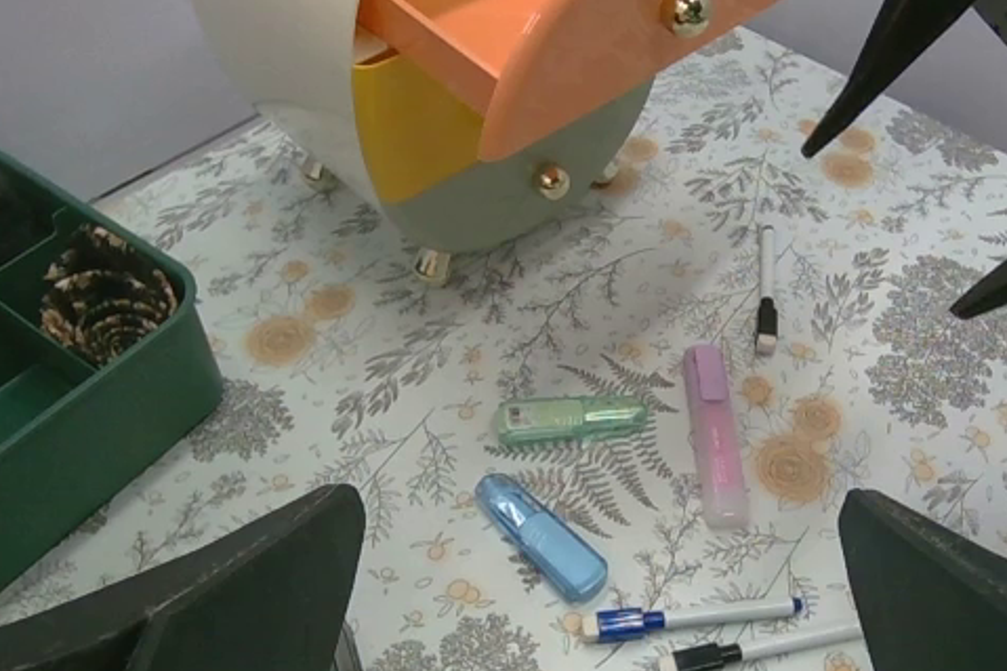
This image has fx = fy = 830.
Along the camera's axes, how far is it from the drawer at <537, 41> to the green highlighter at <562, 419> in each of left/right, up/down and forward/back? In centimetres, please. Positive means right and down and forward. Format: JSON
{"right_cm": 0.2, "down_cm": 15.1, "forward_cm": 14.1}

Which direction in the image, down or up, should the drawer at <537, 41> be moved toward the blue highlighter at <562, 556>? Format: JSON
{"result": "down"}

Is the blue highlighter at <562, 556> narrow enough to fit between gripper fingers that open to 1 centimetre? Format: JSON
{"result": false}

